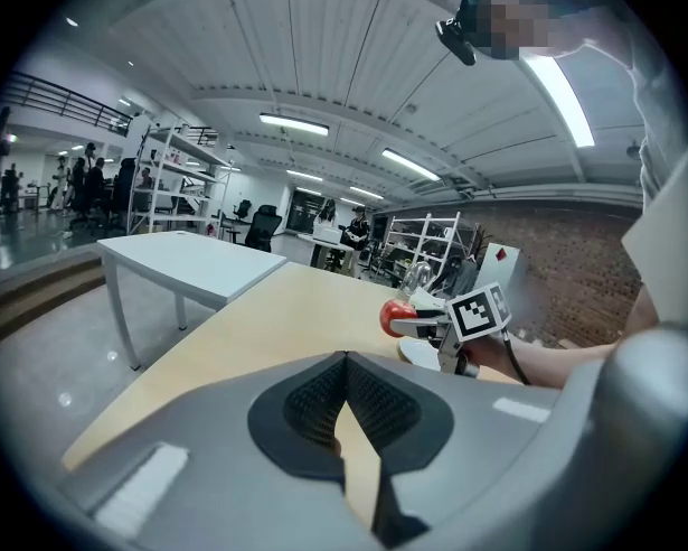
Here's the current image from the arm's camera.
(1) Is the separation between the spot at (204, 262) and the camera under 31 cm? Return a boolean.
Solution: False
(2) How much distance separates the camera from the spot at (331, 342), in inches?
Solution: Approx. 14.4 in.
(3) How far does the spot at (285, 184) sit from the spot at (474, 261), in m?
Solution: Approx. 5.479 m.
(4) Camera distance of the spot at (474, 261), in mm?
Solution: Approx. 2355 mm.
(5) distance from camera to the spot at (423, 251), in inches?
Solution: Approx. 152.8 in.
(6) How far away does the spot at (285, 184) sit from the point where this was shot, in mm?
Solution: Approx. 4892 mm.
